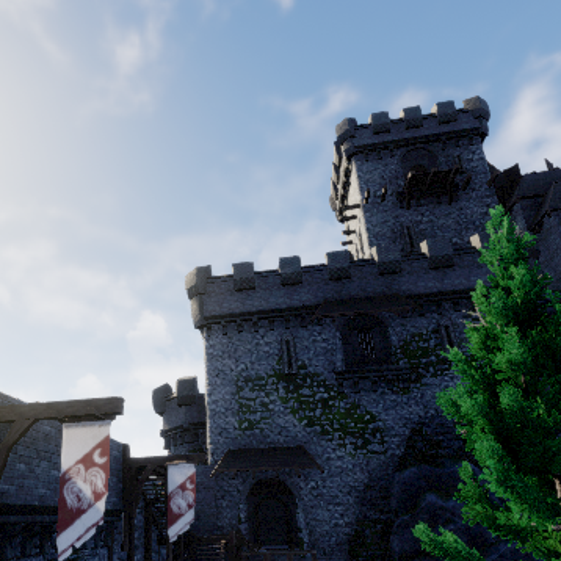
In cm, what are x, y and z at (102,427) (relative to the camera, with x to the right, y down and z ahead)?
(-385, 319, 1012)

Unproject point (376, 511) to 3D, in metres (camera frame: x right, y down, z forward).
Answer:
(5.00, 12.37, 26.50)

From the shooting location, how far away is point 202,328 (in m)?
32.3

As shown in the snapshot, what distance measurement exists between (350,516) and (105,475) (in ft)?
68.0

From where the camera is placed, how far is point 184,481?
59.5 feet

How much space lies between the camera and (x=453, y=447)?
91.8 feet

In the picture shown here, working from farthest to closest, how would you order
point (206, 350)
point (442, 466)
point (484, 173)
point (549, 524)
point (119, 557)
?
1. point (484, 173)
2. point (206, 350)
3. point (442, 466)
4. point (119, 557)
5. point (549, 524)

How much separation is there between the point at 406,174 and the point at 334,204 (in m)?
11.4

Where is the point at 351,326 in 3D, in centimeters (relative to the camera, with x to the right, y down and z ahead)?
(422, 306, 3211)

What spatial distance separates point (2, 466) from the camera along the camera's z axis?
9.38 m

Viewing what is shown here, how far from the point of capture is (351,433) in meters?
28.9

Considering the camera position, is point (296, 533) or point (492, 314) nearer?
point (492, 314)

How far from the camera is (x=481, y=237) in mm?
33053

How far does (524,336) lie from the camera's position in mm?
7296

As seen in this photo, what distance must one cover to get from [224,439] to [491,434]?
24521 mm

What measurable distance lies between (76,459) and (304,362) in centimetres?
2182

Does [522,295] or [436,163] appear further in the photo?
[436,163]

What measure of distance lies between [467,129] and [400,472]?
96.4 ft

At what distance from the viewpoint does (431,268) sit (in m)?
32.7

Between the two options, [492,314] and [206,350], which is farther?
[206,350]

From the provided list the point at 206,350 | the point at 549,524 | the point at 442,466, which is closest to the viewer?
the point at 549,524

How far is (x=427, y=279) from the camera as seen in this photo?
32538 millimetres

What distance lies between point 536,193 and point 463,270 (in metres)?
9.85
